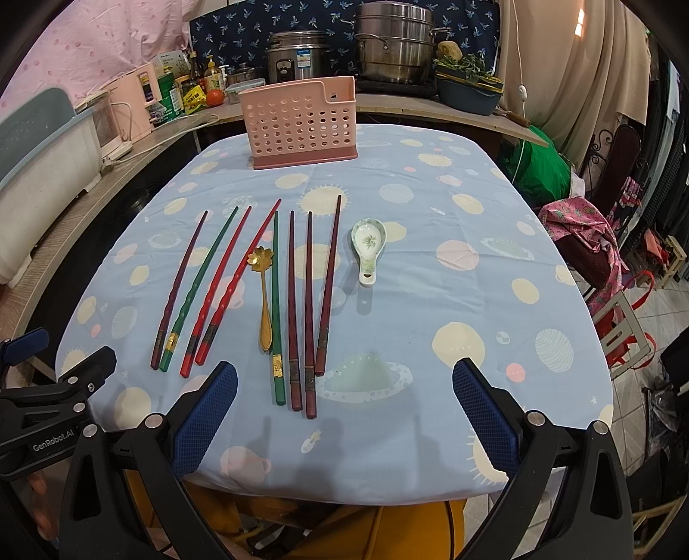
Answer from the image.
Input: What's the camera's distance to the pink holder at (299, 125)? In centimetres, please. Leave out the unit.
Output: 36.6
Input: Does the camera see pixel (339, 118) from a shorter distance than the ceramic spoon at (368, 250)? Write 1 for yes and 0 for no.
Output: 0
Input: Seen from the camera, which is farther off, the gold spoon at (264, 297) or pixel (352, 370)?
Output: gold spoon at (264, 297)
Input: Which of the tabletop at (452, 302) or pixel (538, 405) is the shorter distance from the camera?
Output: pixel (538, 405)
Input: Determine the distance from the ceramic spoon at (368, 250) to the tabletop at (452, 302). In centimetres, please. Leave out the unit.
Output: 10.1
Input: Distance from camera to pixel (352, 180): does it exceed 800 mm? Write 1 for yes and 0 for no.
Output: 0
